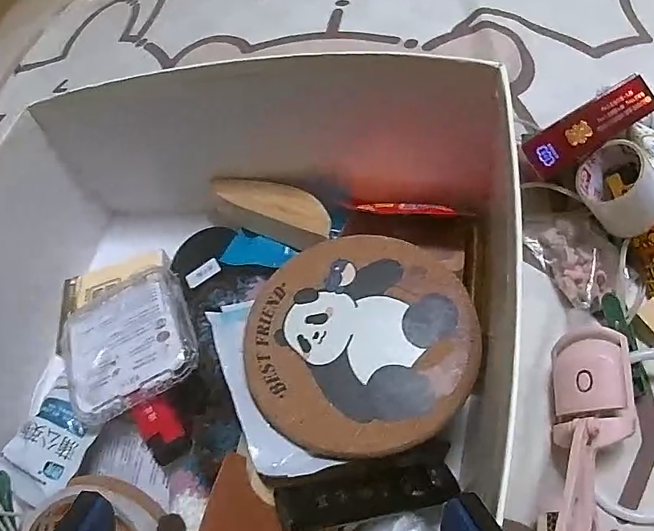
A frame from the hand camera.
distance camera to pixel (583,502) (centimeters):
18
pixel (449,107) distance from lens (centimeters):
21
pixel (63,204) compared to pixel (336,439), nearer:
pixel (336,439)
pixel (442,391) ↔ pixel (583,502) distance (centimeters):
8
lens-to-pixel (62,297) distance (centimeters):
29
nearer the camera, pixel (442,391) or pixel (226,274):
pixel (442,391)
